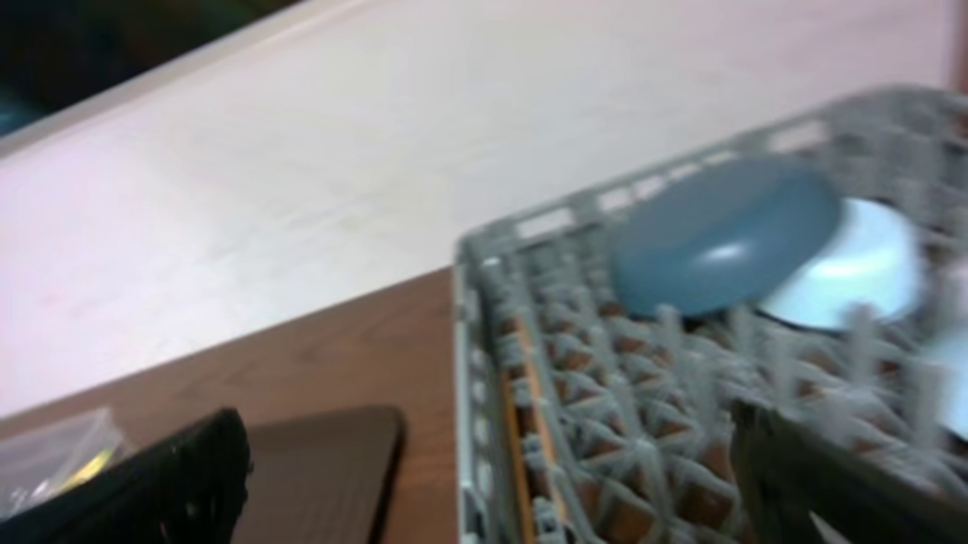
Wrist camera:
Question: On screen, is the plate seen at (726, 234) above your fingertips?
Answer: Yes.

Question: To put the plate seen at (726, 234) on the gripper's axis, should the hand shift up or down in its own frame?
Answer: Down.

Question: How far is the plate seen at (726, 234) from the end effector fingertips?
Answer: 32.4 cm.

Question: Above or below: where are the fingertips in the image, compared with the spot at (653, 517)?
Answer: Above.

